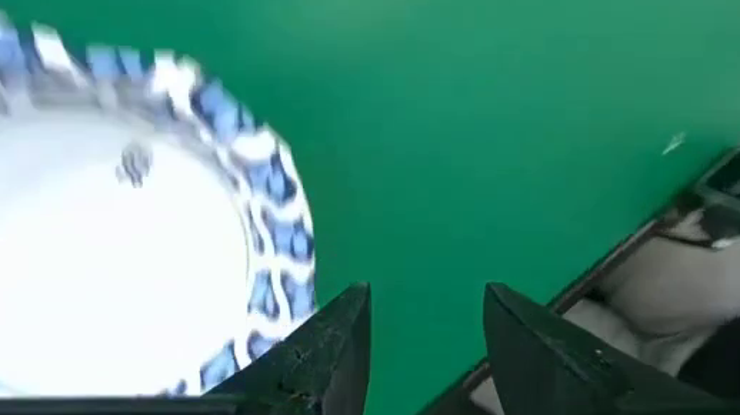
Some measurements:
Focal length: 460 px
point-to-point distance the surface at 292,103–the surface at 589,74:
17 centimetres.
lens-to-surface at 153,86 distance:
16 centimetres.
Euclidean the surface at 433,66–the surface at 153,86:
13 centimetres.
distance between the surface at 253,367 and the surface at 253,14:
18 centimetres.
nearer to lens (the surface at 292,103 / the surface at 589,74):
The surface at 292,103.
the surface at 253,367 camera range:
7 centimetres.
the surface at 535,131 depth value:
26 centimetres.
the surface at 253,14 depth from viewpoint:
20 centimetres.
